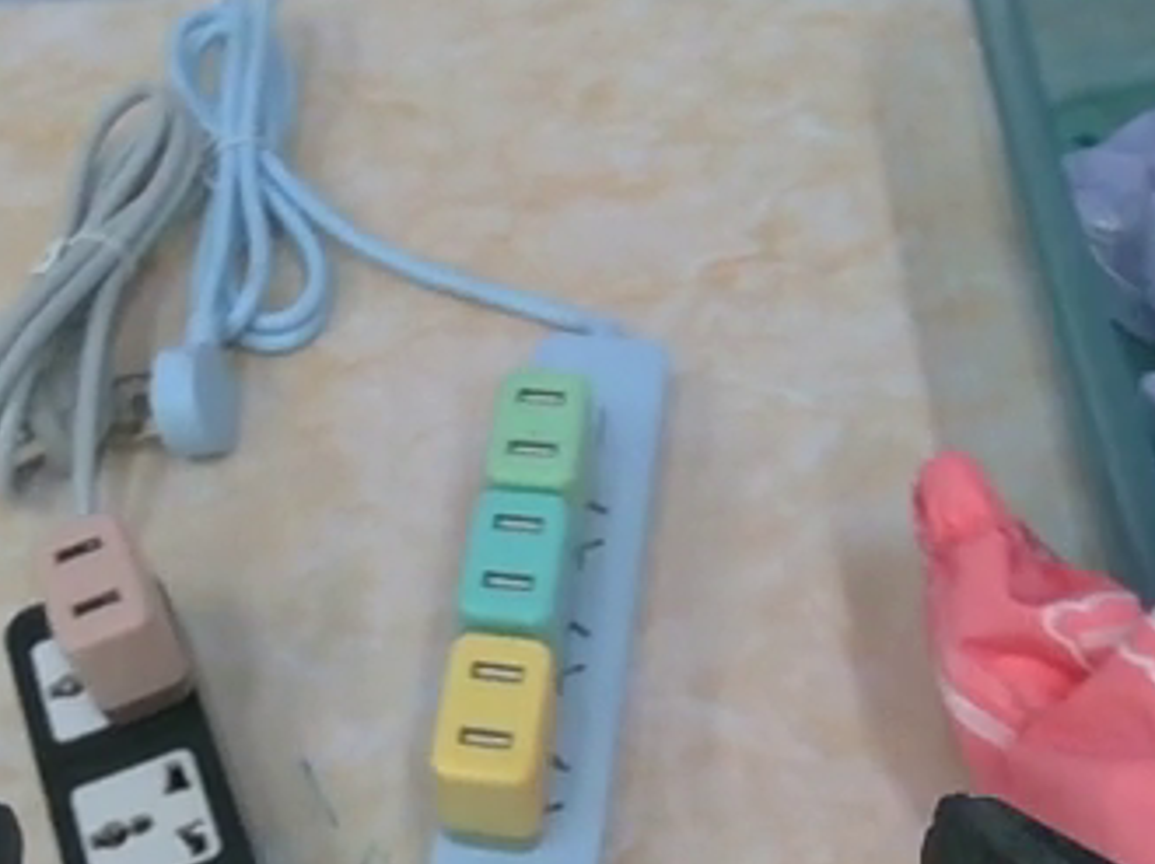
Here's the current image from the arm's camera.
Looking at this photo's reflection in a mirror, which side of the picture is the plug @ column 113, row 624 on, left or right?
right
To put the plug at the image centre by sliding the object itself, should it move right or left?
right
